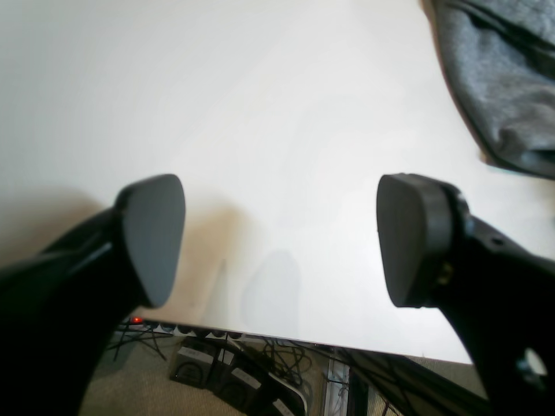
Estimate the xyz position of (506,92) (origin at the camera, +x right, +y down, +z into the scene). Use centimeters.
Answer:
(14.7, -7.5, 19.7)

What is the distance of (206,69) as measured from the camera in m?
0.19

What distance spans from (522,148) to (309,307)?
0.528 ft

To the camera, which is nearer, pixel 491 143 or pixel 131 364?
pixel 491 143

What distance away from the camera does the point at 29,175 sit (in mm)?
169

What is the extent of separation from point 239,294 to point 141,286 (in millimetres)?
96

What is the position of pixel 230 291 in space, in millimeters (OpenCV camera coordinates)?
(-25, 46, 172)

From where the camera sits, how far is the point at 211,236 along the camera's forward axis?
0.17 m

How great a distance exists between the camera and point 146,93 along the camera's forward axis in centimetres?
18.4

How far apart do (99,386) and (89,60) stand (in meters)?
0.87

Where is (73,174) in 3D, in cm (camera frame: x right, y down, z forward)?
(-10.9, -1.8, 17.1)

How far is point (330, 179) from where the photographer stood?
188 mm

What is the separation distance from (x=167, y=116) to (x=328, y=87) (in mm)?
99

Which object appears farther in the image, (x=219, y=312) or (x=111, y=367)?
(x=111, y=367)

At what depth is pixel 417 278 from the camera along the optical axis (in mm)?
77

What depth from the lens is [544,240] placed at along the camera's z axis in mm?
200

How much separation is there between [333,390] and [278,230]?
78.6 cm

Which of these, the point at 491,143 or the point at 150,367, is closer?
the point at 491,143

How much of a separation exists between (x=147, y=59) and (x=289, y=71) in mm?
85

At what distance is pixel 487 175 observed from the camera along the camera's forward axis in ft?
0.66

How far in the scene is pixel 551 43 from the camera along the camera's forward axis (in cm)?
18.9
